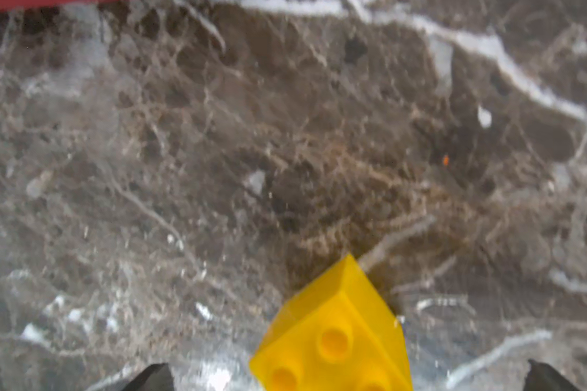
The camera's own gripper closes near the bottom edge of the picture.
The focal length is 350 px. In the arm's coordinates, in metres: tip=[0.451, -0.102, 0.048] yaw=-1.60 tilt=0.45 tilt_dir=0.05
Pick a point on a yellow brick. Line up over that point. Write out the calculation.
Yellow brick: pixel (328, 363)
Spot straight below the gripper: (346, 386)
Gap right in the picture ≈ -0.005 m
Gap up in the picture ≈ 0.009 m
Picture right, in the arm's axes = (cos(yaw), sin(yaw)) = (cos(-1.60), sin(-1.60)) = (-0.029, -1.000)
Picture up, in the arm's axes = (-sin(yaw), cos(yaw)) = (1.000, -0.029)
Move = gap right × picture right + gap up × picture up = -0.005 × (-0.029, -1.000) + 0.009 × (1.000, -0.029) = (0.009, 0.005) m
Goal = tip + move = (0.451, -0.102) + (0.009, 0.005) = (0.460, -0.097) m
Length of the move = √(0.009² + 0.005²) = 0.010 m
Lined up before moving (within 0.02 m)? 0.010 < 0.02, so yes
